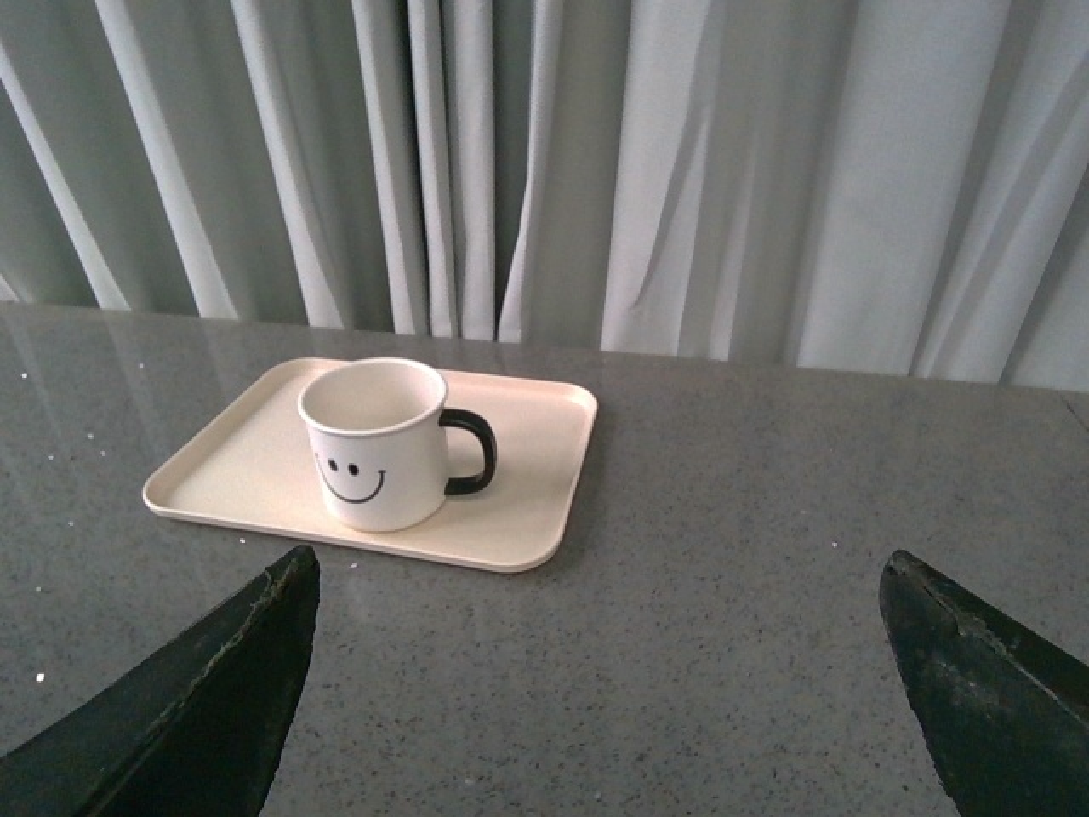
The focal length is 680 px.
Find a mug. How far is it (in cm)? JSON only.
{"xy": [376, 484], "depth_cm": 42.2}
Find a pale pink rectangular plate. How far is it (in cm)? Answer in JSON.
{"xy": [244, 475], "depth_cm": 50.9}
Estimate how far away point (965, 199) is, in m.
0.53
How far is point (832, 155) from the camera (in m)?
0.54
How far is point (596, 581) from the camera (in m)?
0.42
